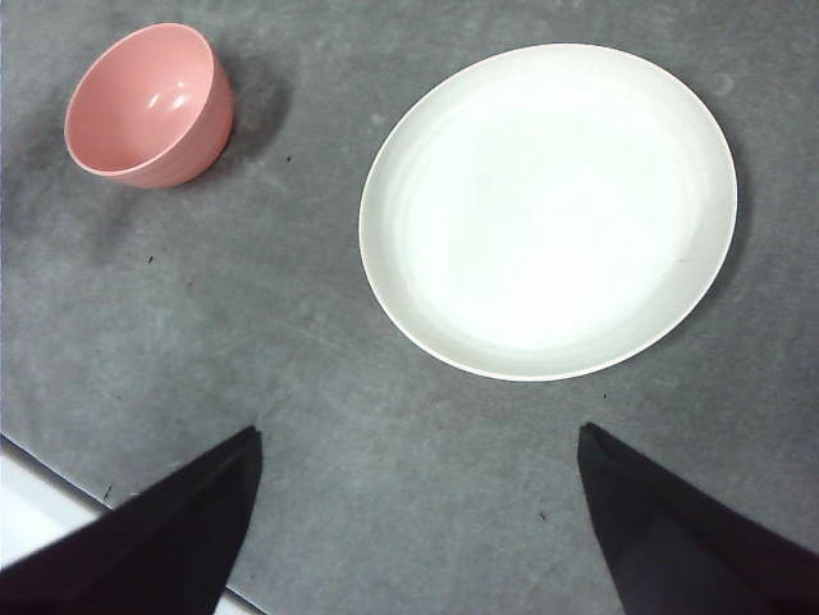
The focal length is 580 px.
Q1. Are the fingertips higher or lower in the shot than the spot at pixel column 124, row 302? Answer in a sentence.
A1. In the shot, the fingertips appear lower than the spot at pixel column 124, row 302.

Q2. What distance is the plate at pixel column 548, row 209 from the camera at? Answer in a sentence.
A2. Looking through the camera, the plate is about 33.7 centimetres away.

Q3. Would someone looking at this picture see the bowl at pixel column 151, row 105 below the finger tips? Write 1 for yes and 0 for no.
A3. 0.

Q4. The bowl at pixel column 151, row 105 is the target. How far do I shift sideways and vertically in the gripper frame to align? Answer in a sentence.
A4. The gripper should go 20.4 centimetres to the left and 5.4 centimetres up.

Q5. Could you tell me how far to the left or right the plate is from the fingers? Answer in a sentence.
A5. The side-to-side move that centers the gripper on the plate is 7.5 centimetres to the right.

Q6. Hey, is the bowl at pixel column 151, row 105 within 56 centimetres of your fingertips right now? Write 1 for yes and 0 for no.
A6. 1

